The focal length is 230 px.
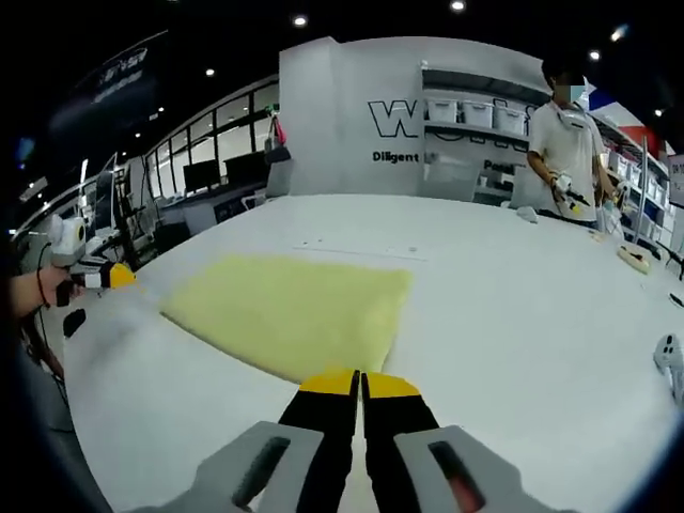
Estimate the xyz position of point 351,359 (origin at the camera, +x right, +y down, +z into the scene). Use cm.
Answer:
(-0.4, 8.4, 19.6)

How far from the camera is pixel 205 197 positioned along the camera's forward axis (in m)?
1.887

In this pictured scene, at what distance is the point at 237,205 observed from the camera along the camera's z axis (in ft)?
6.781

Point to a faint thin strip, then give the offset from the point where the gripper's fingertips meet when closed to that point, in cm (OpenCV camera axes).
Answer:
(357, 252), offset (-0.7, -8.4, 29.7)

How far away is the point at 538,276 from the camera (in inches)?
12.31

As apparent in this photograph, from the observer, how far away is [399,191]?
2.469 meters

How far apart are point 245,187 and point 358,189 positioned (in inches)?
51.55

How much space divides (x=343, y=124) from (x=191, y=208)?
1.923 meters

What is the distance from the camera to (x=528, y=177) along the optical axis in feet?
4.517

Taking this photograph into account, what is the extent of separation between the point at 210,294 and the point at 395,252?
1.093 feet

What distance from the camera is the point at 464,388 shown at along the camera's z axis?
164 millimetres

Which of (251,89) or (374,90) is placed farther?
(251,89)

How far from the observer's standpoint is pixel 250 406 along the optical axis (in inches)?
6.07

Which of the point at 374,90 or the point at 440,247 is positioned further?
the point at 374,90

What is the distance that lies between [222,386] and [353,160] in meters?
2.649

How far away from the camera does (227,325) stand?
24.4 centimetres

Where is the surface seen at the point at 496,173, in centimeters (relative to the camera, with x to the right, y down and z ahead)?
(153.6, -103.1, 195.2)
